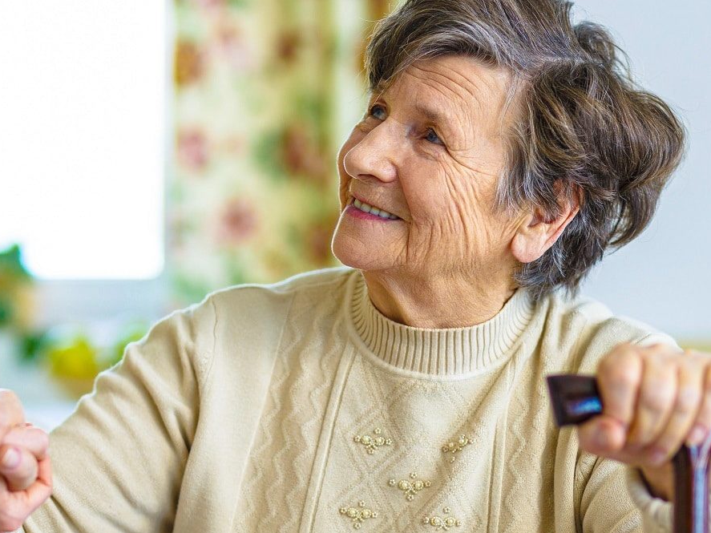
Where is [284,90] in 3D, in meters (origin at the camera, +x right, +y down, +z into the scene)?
(-0.21, -0.51, 3.20)

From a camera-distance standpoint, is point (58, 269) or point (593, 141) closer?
point (593, 141)

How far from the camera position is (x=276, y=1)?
3.20 m

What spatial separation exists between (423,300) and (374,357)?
0.10 metres

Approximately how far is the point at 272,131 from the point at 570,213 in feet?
6.08

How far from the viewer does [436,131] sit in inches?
54.7

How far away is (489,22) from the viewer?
1390 mm

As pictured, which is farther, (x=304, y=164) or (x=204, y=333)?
(x=304, y=164)

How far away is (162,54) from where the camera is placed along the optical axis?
355 centimetres

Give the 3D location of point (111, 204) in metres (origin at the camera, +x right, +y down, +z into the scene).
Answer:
(-0.79, -0.20, 3.57)

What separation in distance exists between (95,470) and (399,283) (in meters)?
0.44

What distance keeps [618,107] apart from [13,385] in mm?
2437

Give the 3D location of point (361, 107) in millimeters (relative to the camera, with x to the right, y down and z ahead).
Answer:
(17, -436, 3049)

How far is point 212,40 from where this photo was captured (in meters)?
3.17

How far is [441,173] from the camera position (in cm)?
138

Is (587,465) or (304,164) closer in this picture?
(587,465)

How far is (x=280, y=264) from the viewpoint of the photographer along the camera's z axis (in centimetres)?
321

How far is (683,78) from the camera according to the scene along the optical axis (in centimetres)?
311

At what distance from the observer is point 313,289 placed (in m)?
1.55

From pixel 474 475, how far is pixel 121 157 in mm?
2440

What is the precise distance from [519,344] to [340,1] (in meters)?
1.88
